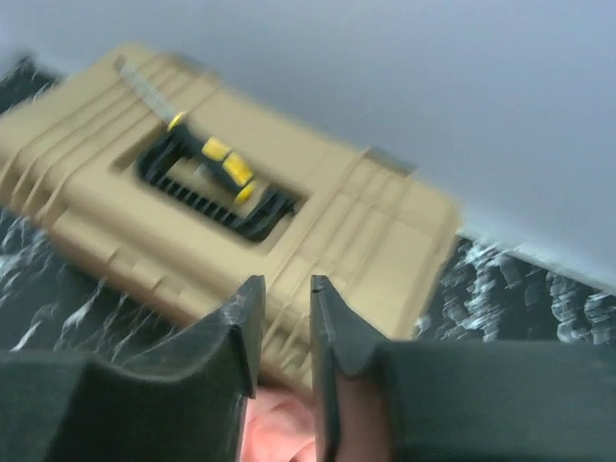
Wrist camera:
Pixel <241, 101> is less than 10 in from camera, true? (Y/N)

N

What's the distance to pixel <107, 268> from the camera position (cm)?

approximately 36.9 cm

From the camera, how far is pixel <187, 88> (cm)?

approximately 44.8 cm

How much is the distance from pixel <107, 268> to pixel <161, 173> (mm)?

approximately 97 mm

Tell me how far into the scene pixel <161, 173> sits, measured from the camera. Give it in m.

approximately 0.379 m

